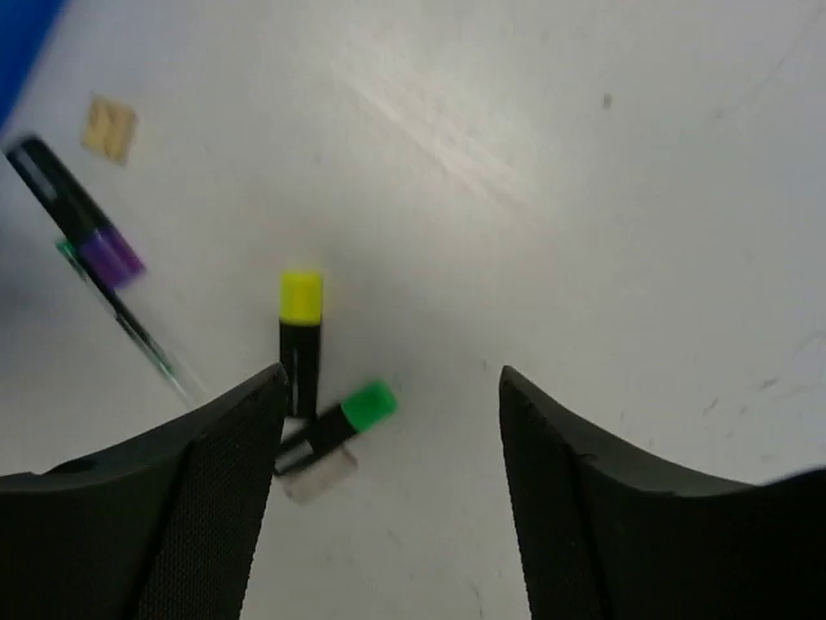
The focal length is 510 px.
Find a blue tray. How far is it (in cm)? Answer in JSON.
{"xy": [27, 20], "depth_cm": 29.0}
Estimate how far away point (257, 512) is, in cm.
12.4
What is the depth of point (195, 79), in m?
0.317
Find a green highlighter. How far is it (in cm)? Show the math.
Location: (365, 407)
Endpoints: (321, 414), (341, 445)
Size in the image = sqrt((341 - 321)^2 + (445 - 414)^2) = 37 px
True size: about 2.6 cm
Distance from the camera = focal length * true size / size in the image = 510 * 2.6 / 37 = 35.8 cm
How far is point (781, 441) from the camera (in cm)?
38.0
